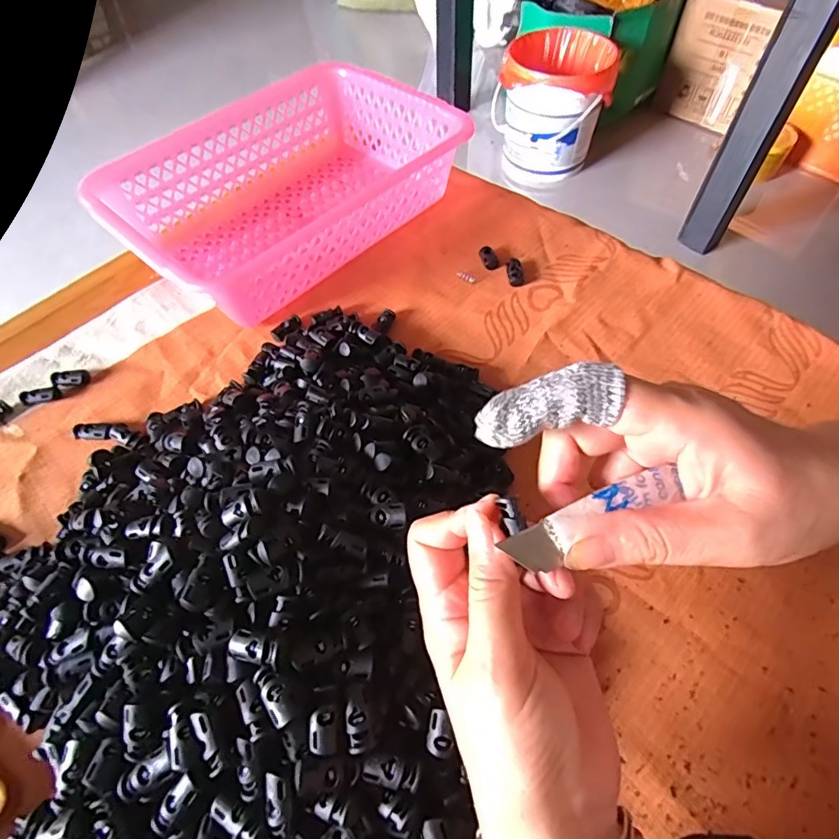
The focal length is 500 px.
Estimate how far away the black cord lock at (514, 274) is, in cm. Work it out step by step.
Endpoints: (512, 257), (518, 287)
Physical span ≈ 2.7 cm
Apparent span = √((518 − 512)² + (287 − 257)²) = 31 px
Distance = focal length × physical span ÷ apparent span = 500 × 2.7 ÷ 31 = 43.5 cm
